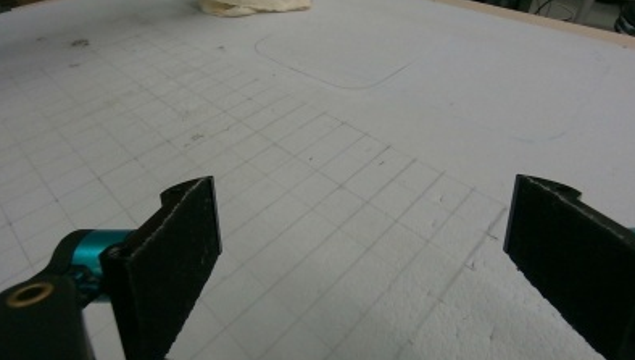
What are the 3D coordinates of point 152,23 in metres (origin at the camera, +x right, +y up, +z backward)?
(-0.189, 0.179, -0.403)

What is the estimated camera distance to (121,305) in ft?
0.209

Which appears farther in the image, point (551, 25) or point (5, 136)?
point (551, 25)

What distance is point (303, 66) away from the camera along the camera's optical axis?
0.309m

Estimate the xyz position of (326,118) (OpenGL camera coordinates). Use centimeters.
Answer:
(0.7, 4.4, -25.2)

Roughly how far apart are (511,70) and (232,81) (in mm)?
235

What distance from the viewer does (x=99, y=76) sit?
315mm

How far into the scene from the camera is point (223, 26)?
38.6cm

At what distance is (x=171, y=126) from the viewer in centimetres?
25.3

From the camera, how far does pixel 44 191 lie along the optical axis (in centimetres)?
21.2

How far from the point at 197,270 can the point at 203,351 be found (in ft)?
0.232

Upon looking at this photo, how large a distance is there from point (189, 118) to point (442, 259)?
198 millimetres

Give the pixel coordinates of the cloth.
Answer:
(253,0)

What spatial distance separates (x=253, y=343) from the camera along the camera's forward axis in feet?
0.464

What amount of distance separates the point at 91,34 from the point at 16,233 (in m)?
0.285

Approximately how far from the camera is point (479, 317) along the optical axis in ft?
0.471

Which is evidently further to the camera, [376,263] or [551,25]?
[551,25]

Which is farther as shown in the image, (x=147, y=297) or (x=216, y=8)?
(x=216, y=8)
